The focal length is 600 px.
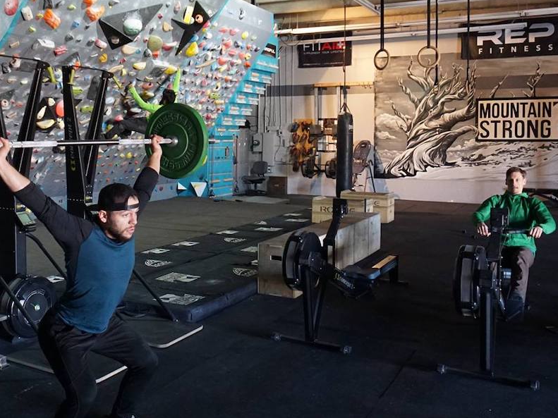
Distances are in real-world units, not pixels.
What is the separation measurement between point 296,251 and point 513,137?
799 cm

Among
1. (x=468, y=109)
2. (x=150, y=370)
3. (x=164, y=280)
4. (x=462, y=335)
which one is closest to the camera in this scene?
(x=150, y=370)

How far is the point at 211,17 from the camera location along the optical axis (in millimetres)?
6367

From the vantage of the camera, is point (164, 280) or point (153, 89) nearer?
point (164, 280)

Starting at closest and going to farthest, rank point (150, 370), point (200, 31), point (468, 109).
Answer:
point (150, 370) → point (200, 31) → point (468, 109)

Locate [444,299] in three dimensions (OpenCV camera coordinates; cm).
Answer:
(114, 62, 441)

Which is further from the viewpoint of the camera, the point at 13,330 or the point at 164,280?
the point at 164,280

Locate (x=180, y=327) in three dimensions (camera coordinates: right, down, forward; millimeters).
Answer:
(-588, 686, 3558)

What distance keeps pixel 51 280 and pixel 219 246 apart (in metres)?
1.97

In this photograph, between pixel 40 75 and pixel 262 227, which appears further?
pixel 262 227

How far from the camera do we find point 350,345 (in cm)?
334

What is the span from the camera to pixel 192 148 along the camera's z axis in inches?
120

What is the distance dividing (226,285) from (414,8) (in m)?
7.12

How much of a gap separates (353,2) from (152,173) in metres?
6.44

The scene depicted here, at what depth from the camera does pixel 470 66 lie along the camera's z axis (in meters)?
10.1

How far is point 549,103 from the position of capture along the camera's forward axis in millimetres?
9874

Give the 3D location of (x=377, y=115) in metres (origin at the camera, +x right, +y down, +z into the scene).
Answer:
(1.76, -1.70, 10.88)

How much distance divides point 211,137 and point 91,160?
598 cm

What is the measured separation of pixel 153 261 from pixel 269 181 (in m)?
6.29

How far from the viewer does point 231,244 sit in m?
6.05

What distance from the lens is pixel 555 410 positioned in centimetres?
269

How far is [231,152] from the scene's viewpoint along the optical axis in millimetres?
10968

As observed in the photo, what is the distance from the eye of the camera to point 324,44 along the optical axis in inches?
438
